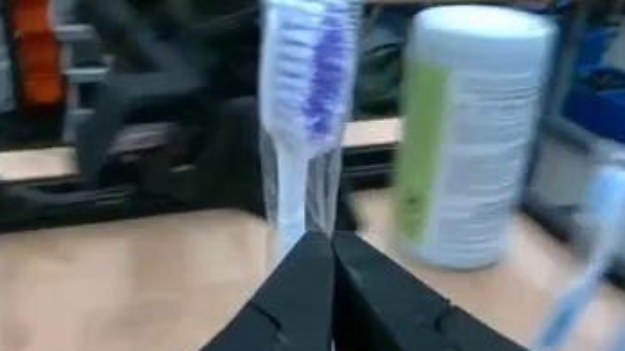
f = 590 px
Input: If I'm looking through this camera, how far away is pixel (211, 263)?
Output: 0.51 metres
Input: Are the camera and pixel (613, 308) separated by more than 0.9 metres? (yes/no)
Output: no
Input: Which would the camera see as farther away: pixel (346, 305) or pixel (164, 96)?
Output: pixel (164, 96)
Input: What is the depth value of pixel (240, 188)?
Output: 0.28 metres
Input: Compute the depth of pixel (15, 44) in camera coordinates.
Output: 2.25 metres
